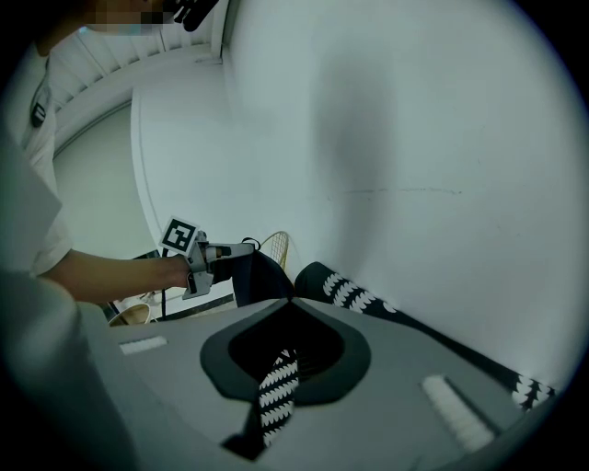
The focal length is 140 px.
### Which object has the greater depth, the point at (360, 250) or the backpack located at (259, 277)?
The point at (360, 250)

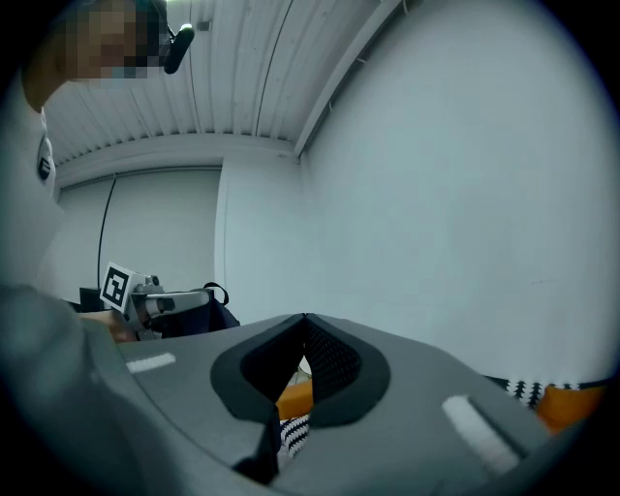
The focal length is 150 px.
### Which object has the greater depth, the point at (391, 138) or the point at (330, 214)?
The point at (330, 214)

